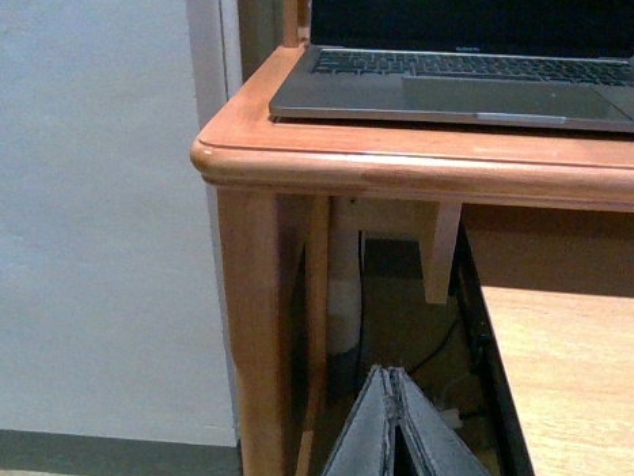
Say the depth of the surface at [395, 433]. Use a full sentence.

The camera sees the surface at [395, 433] at a depth of 80 millimeters.

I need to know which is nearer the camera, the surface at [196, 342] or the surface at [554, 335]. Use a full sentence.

For the surface at [196, 342] versus the surface at [554, 335], closer to the camera is the surface at [554, 335].

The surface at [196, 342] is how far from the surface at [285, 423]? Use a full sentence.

As the crow flies, the surface at [285, 423] to the surface at [196, 342] is 367 millimeters.

